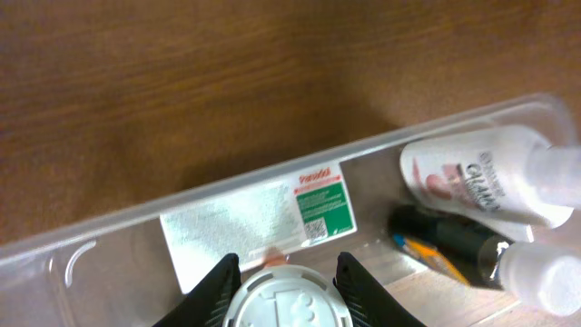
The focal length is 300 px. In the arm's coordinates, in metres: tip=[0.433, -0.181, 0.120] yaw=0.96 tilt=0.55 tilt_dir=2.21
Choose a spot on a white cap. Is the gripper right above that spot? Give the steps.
White cap: pixel (539, 272)
Where the gripper would land: (287, 268)
Error right in the picture ≈ 0.121 m
Error up in the picture ≈ -0.012 m
Picture right, in the arm's axes = (cos(yaw), sin(yaw)) = (cos(0.96), sin(0.96)) = (0.574, 0.819)
Picture up, in the arm's axes = (-sin(yaw), cos(yaw)) = (-0.819, 0.574)
Move = error right × picture right + error up × picture up = 0.121 × (0.574, 0.819) + (-0.012) × (-0.819, 0.574) = (0.079, 0.092) m
Goal = tip + move = (0.433, -0.181) + (0.079, 0.092) = (0.512, -0.089) m
Length of the move = √(0.079² + 0.092²) = 0.121 m
Lined up (within 0.02 m)? 0.121 ≥ 0.02, so no
